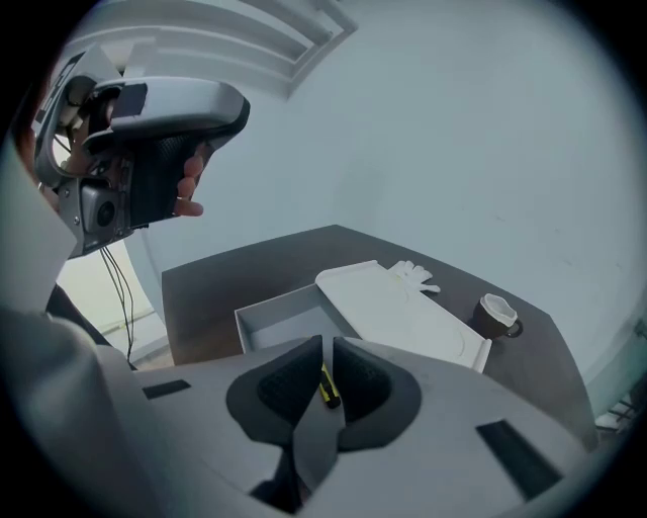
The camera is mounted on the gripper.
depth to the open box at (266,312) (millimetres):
222
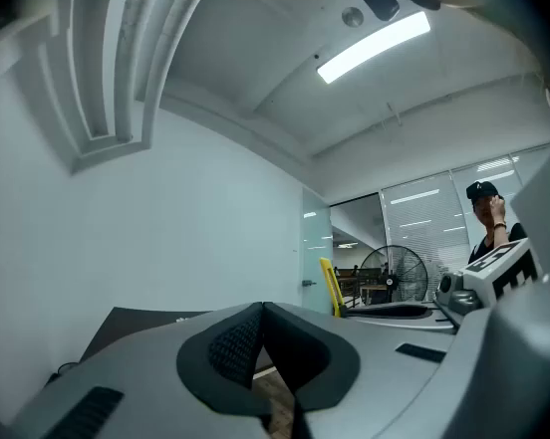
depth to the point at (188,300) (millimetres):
1044
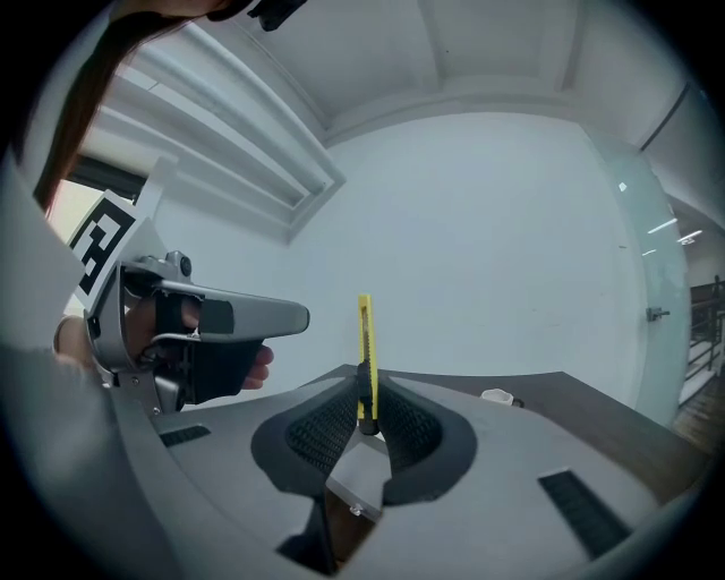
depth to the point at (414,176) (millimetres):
1048
